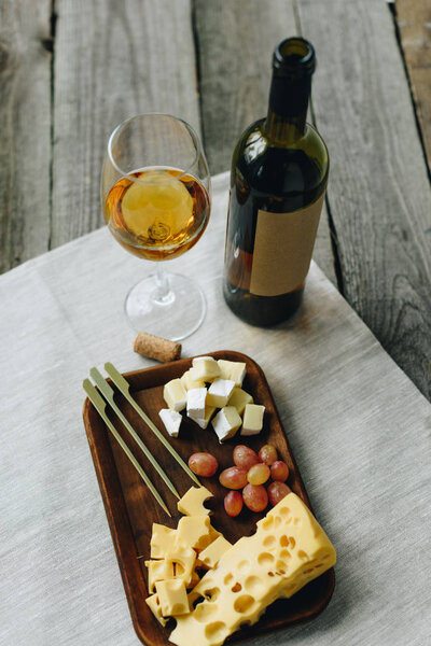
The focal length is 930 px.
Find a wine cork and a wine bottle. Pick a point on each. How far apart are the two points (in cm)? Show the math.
Wine cork: pixel (156, 347), depth ≈ 82.2 cm
Wine bottle: pixel (276, 197), depth ≈ 72.0 cm
Difference in the image plane ≈ 15.5 cm
Depth difference = 82.2 - 72.0 = 10.2 cm
Distance = √(difference in the image plane² + depth difference²) = √(15.5² + 10.2²) = 18.6 cm
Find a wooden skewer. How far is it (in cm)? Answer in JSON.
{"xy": [120, 439], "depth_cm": 77.4}
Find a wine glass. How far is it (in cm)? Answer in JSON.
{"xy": [157, 216], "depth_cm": 76.4}
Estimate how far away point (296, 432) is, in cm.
80.0
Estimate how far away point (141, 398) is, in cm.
80.1
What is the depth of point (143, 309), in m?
0.869
